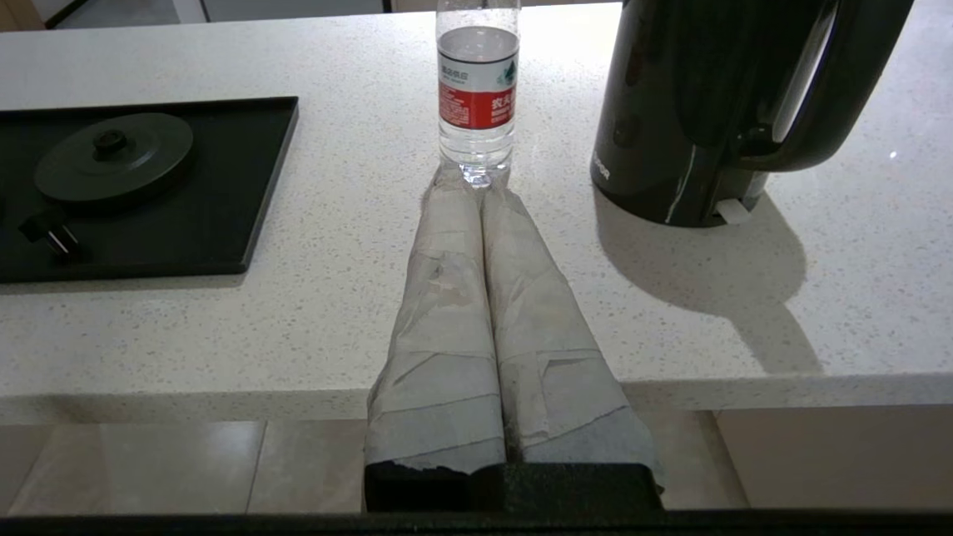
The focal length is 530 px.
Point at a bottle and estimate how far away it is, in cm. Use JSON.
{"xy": [477, 70], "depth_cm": 38.4}
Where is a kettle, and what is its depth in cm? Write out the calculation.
Pixel: (728, 79)
Edge pixels: (614, 44), (870, 96)
Size in the image = √((870 − 614)² + (96 − 44)²) = 261 px
True size ≈ 15.4 cm
Depth = focal length × true size ÷ size in the image = 530 × 15.4 ÷ 261 = 31.3 cm
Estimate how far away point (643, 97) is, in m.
0.365
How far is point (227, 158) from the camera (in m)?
0.496
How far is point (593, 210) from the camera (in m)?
0.427
